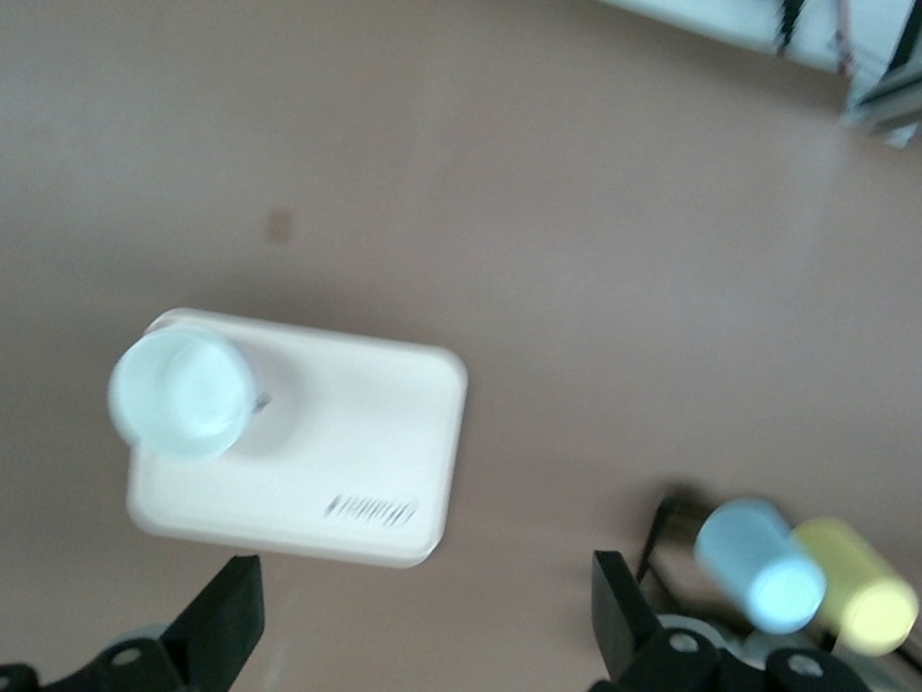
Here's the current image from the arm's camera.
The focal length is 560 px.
<question>In a straight line, how far is the pale cup at pixel column 185, row 392 from the fingertips? Use meters.</question>
<answer>The gap is 0.45 m.</answer>
